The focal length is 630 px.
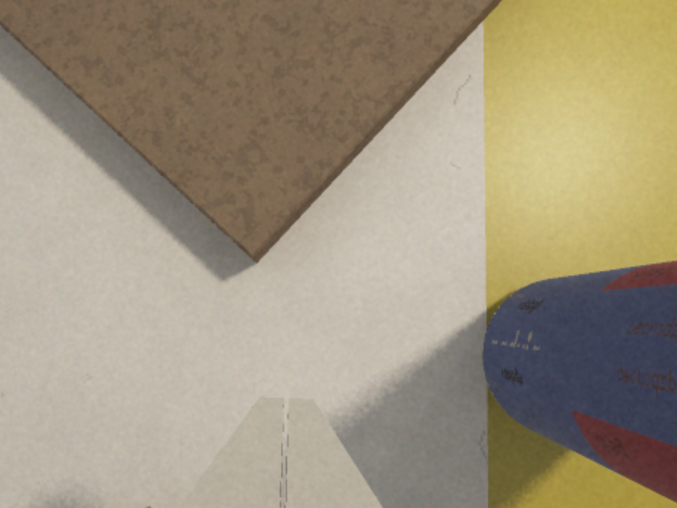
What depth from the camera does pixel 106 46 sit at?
198 millimetres

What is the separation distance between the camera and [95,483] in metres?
0.206

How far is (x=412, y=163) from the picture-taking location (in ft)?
0.735

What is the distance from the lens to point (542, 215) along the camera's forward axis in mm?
227

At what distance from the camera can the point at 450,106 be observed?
0.227m

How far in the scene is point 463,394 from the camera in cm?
21.7

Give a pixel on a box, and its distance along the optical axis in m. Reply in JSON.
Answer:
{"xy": [237, 27], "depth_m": 0.201}

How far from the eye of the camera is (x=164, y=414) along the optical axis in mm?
210
